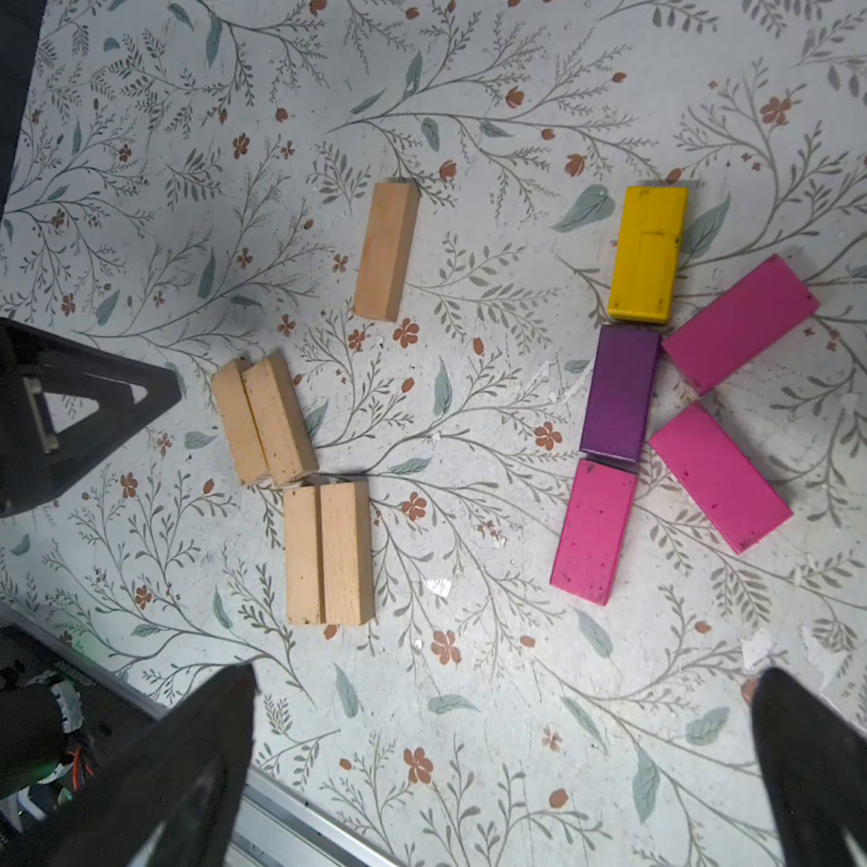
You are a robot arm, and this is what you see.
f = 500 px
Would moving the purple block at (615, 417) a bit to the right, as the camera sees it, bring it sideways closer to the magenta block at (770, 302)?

yes

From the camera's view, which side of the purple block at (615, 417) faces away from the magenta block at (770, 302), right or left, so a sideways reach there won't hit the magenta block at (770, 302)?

left

